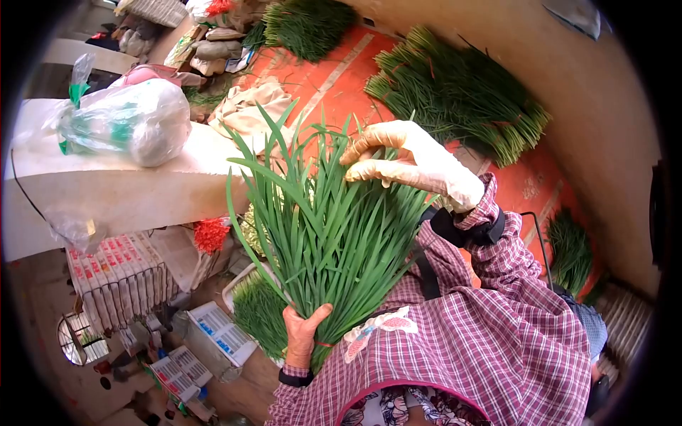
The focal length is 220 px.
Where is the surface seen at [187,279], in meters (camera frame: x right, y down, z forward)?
(-1.025, 0.450, 1.217)

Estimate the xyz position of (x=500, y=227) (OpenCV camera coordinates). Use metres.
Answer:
(0.206, 0.015, 0.213)

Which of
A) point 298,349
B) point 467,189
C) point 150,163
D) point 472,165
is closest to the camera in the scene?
point 467,189

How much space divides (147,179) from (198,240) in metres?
0.419

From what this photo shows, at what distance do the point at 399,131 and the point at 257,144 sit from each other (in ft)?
4.369

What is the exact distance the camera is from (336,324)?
1.157 feet

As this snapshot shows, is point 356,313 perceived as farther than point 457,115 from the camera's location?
No

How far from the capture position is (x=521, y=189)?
99.7cm

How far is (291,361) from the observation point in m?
0.320

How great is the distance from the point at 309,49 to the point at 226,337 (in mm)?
2288

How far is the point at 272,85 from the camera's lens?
1247 mm

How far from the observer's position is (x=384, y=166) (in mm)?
216

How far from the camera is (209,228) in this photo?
0.887 meters

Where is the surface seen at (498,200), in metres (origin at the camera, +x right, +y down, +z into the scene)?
(1.000, -0.092, 1.054)

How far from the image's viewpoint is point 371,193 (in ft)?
0.945

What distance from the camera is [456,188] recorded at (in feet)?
0.660

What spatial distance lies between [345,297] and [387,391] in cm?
18.1

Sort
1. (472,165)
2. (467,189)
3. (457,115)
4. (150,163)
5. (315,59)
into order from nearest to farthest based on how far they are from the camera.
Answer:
(467,189) → (150,163) → (457,115) → (472,165) → (315,59)

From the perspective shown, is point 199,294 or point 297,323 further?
point 199,294

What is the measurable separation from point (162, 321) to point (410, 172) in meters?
2.483

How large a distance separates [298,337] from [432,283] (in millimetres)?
280

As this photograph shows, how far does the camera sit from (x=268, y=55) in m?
1.318
